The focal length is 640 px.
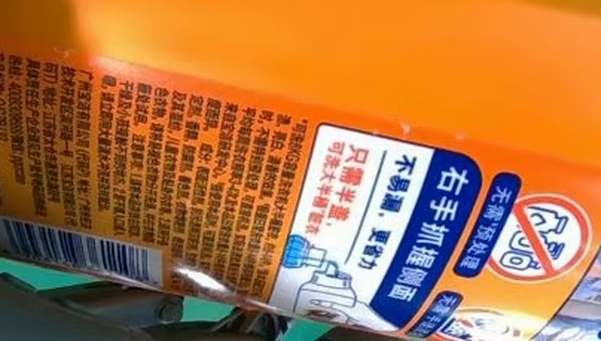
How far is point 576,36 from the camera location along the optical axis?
10.3 centimetres

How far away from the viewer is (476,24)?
0.102m

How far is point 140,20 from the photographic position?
98mm

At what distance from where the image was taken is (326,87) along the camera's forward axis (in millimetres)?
102

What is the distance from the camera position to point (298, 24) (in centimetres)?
10.0

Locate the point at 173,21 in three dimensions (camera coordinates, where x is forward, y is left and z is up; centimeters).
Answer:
(9.9, 1.9, 2.2)

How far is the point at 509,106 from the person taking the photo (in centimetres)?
10.3

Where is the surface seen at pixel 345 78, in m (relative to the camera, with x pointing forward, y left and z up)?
(0.102, -0.007, 0.014)

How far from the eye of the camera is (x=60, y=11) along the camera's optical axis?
0.319 ft

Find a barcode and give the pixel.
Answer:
(73,249)

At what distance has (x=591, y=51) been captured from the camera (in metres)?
0.103
